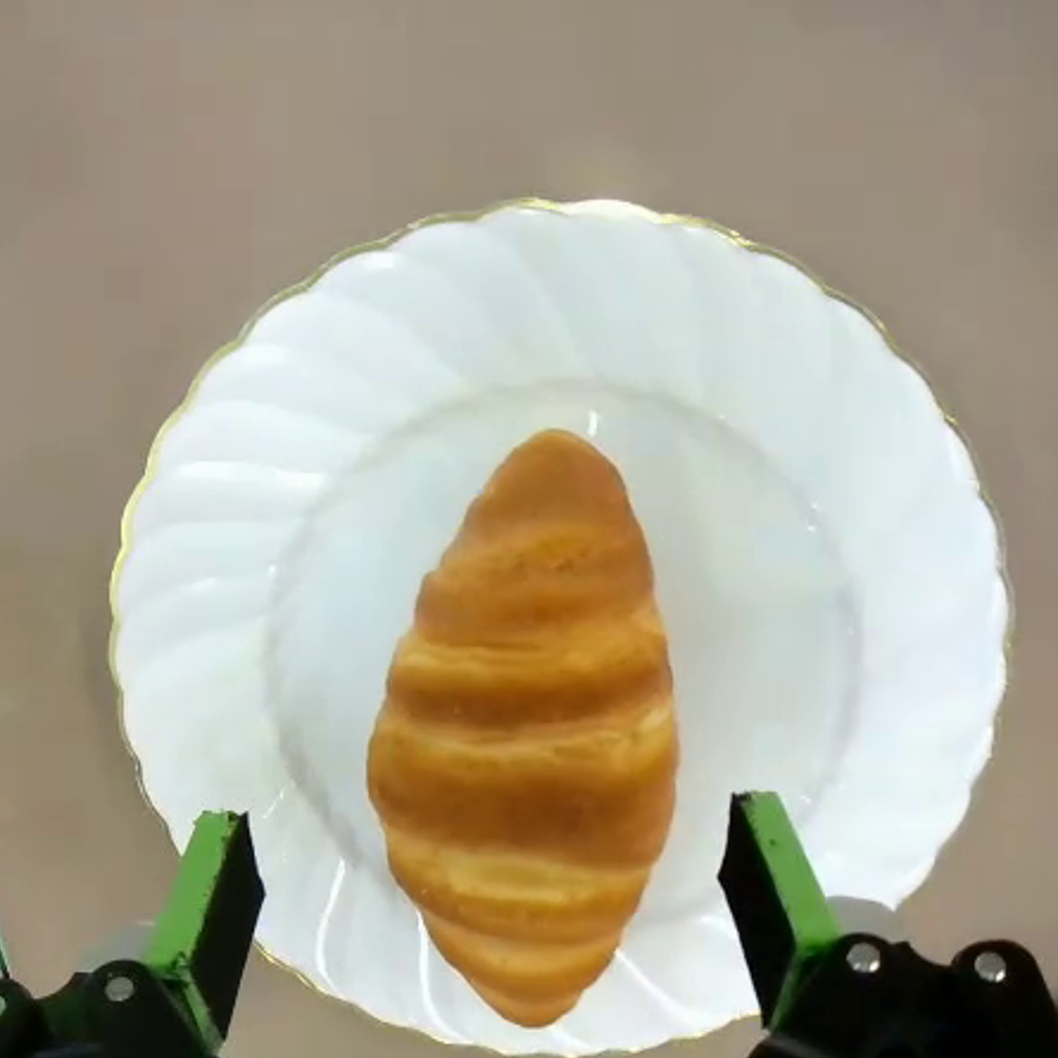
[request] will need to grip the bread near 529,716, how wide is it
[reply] Approx. 6.3 centimetres
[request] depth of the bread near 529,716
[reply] Approx. 16.4 centimetres
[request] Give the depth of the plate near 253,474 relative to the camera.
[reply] Approx. 19.3 centimetres
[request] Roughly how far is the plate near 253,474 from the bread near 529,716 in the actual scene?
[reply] Approx. 8.4 centimetres
